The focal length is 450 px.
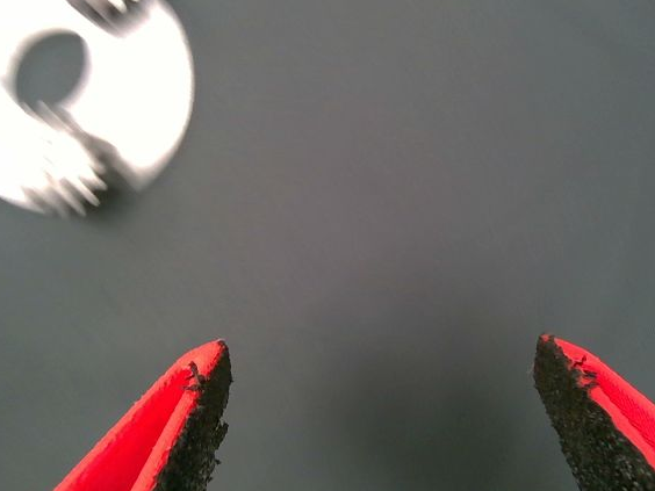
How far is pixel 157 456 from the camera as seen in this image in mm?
68

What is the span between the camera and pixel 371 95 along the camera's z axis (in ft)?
0.758

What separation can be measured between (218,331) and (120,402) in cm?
6.4

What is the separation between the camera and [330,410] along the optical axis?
0.233 metres

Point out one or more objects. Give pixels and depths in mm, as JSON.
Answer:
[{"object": "disc", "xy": [143, 91], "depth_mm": 231}]

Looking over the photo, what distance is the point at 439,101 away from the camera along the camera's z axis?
22.9cm

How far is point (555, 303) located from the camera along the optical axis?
22.7 cm

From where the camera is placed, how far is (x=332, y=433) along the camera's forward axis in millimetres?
232

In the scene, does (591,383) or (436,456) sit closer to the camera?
(591,383)

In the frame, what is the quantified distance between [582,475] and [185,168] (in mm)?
214

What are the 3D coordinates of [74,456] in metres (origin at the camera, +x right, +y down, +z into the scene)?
(-0.134, 0.112, 0.238)

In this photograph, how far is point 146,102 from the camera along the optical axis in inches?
9.12

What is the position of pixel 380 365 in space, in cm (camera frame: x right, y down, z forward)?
(2.8, 6.2, 23.2)

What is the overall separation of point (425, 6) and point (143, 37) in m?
0.145

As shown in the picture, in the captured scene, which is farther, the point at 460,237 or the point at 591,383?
the point at 460,237

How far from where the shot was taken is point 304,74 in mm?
233

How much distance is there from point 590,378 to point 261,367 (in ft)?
0.591
